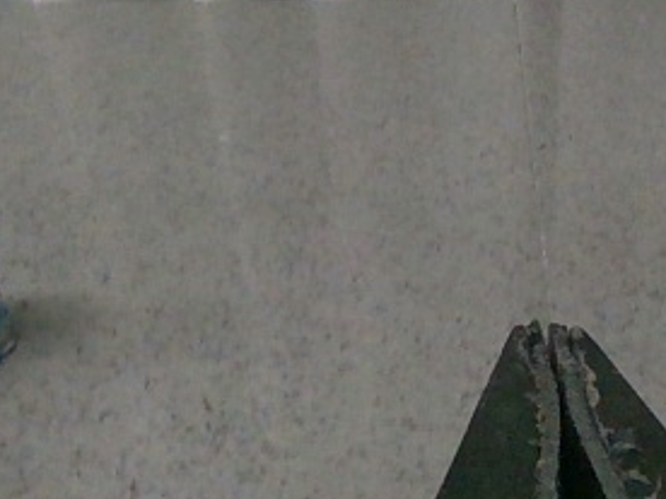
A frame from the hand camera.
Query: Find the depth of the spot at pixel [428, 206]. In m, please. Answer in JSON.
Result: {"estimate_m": 0.436}
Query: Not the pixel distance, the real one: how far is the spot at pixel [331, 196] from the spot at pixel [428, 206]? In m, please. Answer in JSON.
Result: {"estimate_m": 0.045}
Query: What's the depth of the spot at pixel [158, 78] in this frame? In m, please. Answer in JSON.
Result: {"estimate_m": 0.562}
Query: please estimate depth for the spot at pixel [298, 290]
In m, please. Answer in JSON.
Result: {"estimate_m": 0.392}
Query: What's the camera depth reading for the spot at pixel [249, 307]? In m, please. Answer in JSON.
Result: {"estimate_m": 0.386}
